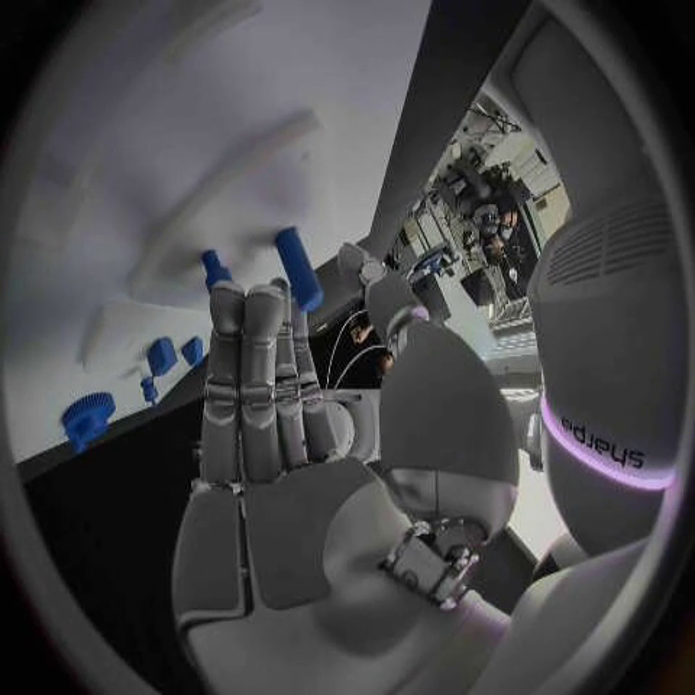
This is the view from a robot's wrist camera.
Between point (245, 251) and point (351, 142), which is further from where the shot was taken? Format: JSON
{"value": "point (245, 251)"}

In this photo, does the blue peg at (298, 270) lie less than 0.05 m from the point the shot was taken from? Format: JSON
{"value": false}

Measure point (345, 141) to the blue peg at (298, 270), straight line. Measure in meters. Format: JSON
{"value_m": 0.06}

